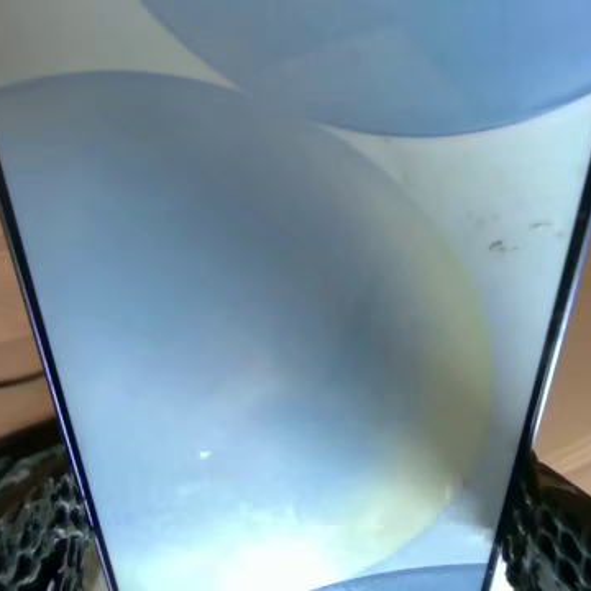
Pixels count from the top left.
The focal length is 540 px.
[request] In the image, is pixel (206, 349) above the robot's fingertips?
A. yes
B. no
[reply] A.
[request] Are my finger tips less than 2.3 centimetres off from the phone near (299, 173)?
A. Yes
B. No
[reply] B.
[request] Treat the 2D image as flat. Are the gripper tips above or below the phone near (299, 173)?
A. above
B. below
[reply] B.
